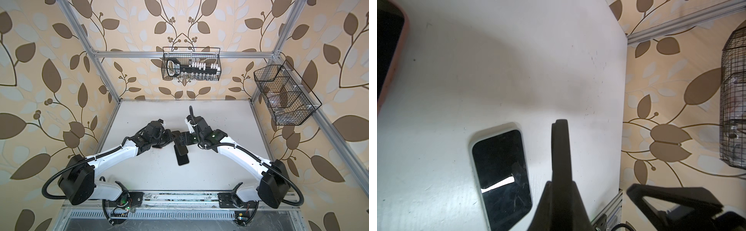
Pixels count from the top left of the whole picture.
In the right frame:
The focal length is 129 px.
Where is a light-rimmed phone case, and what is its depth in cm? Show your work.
Location: (500, 175)
Opposite edges: (476, 183), (528, 173)
Span in the image = √((528 - 476)² + (183 - 173)²) = 53 px
Real span ≈ 7.7 cm
Depth = focal length × real span / span in the image = 129 × 7.7 / 53 = 18.7 cm
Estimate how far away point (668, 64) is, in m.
0.579
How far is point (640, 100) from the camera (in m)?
0.639
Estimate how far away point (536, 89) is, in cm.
24.6
